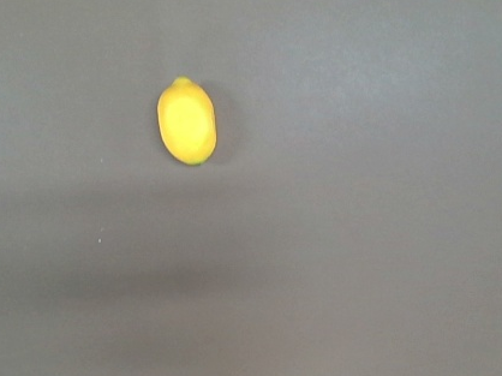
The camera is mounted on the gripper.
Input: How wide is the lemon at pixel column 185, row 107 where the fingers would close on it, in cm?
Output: 6.0 cm.
